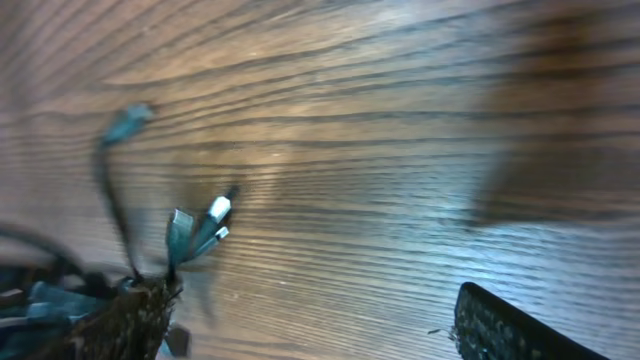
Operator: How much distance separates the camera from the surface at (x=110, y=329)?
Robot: ~0.067m
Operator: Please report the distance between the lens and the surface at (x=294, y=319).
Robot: ~0.177m
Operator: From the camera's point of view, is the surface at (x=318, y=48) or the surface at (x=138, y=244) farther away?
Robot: the surface at (x=138, y=244)
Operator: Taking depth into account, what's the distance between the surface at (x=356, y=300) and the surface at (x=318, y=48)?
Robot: ~0.110m
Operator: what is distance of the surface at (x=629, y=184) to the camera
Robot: ~0.085m
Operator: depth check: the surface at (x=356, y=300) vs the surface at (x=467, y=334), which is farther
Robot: the surface at (x=356, y=300)
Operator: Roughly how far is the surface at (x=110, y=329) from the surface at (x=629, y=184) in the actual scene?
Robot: ~0.131m
